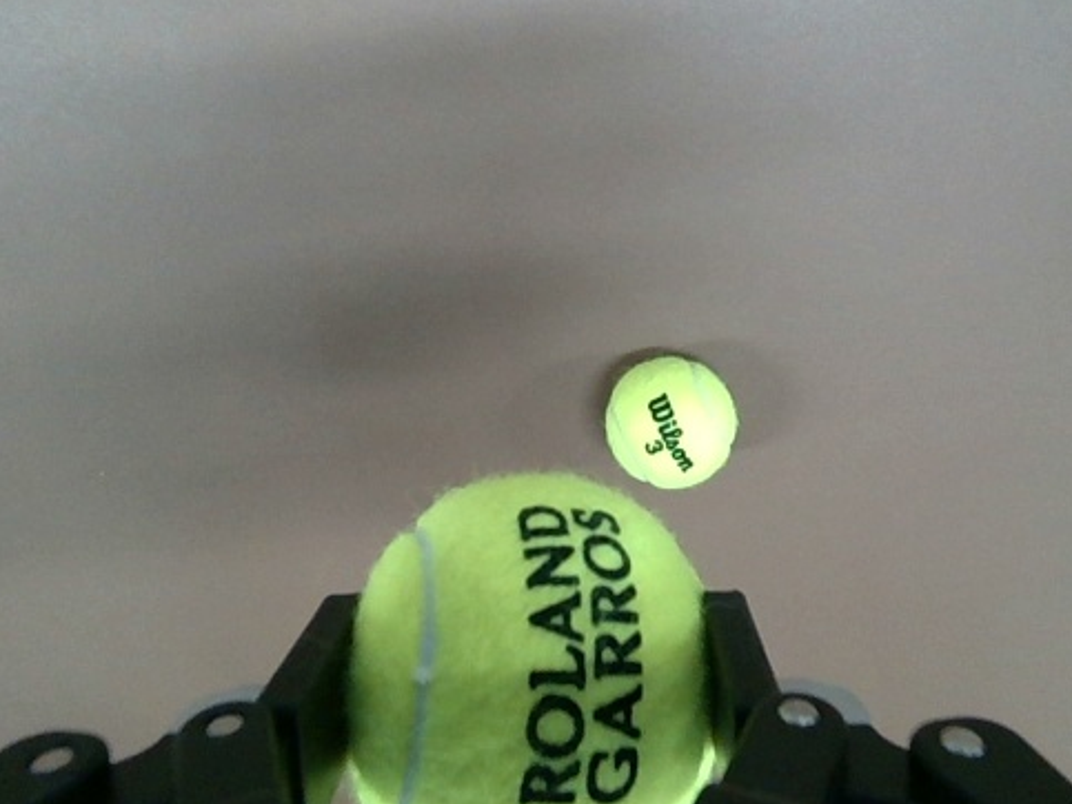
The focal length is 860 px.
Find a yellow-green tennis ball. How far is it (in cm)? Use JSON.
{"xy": [529, 689], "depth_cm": 11.5}
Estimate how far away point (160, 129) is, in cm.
44.1
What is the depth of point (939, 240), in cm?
44.5
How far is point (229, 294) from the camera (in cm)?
47.2
